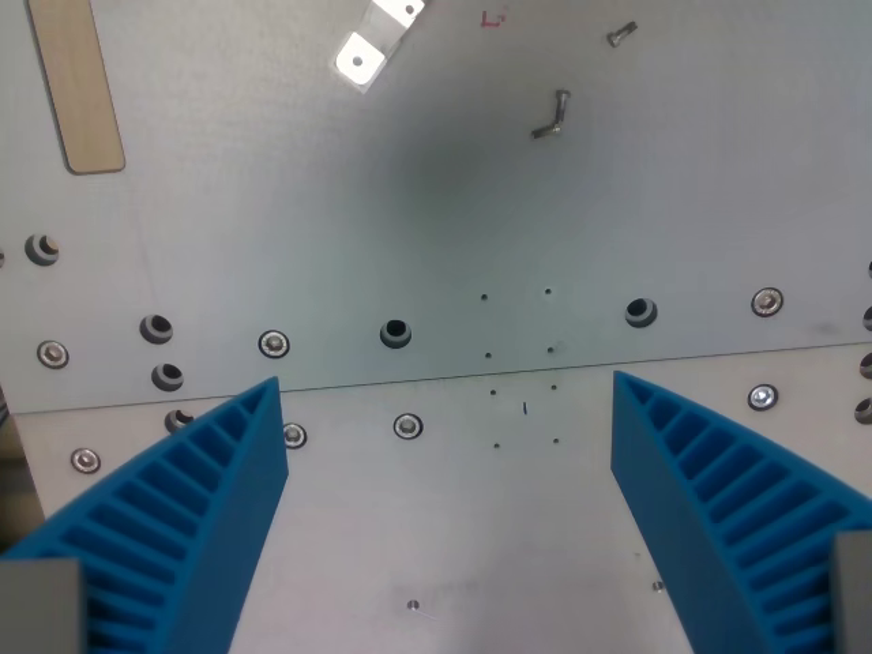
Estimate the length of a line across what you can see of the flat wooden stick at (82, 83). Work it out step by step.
Actual size ~ 2.4 cm
Edge pixels: (49, 91), (107, 77)
Size in the image = sqrt((107 - 49)**2 + (91 - 77)**2) = 60 px
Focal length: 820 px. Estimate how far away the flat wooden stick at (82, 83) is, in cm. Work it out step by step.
Depth = focal length * actual size / size in the image = 820 * 2.4 / 60 = 32.8 cm
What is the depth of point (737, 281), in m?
0.372
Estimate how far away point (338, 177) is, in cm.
34.8
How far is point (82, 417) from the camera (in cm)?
39.2
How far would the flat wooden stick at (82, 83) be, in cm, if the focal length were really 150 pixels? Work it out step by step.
Depth = focal length * actual size / size in the image = 150 * 2.4 / 60 = 6.0 cm
